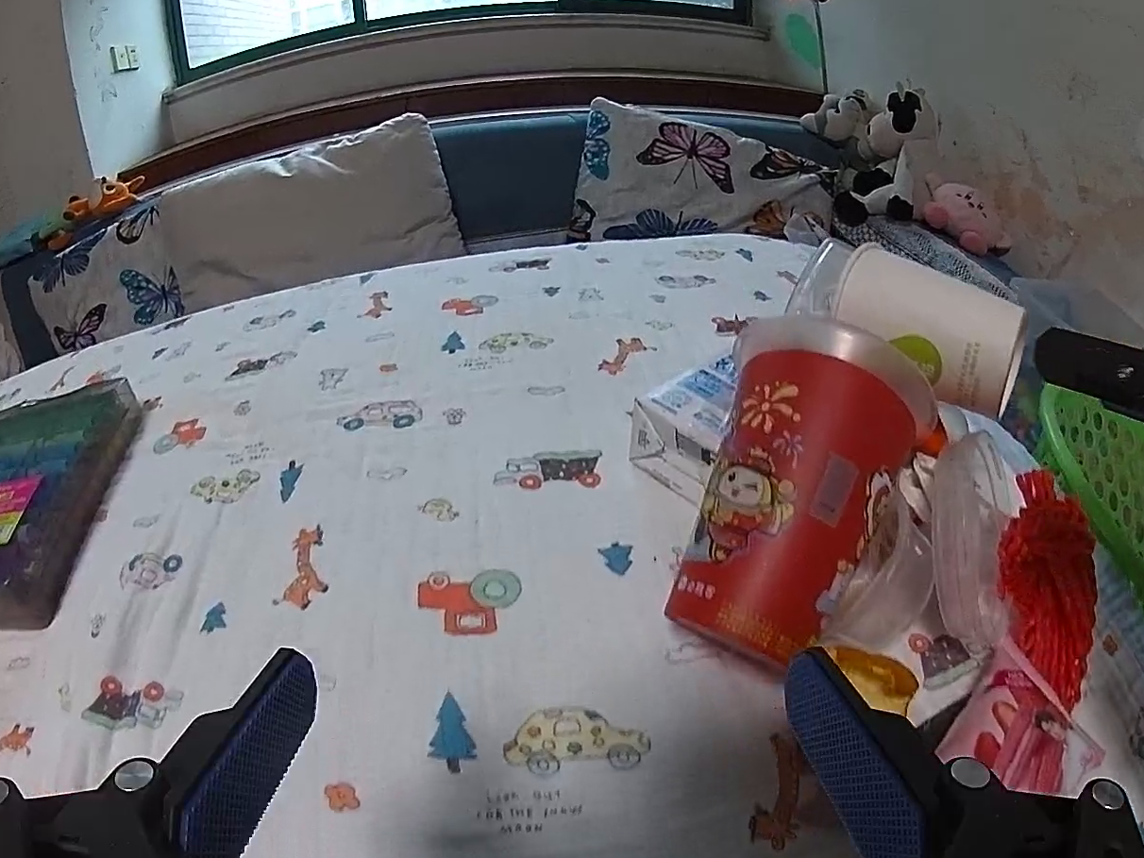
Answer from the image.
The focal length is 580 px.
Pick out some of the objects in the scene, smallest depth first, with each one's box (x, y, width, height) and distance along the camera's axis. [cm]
- red paper cup: [665, 316, 272, 354], 18.2 cm
- white paper cup: [795, 244, 231, 173], 18.5 cm
- clear plastic container: [823, 487, 111, 162], 20.2 cm
- clear plastic container: [931, 432, 91, 220], 21.7 cm
- clear plastic container: [785, 239, 71, 78], 23.9 cm
- white box: [630, 353, 106, 152], 26.7 cm
- pink plush toy: [922, 176, 89, 81], 89.1 cm
- butterfly print pillow: [28, 201, 166, 153], 96.1 cm
- white pillow: [29, 113, 437, 239], 99.5 cm
- white pillow: [568, 98, 264, 146], 105.5 cm

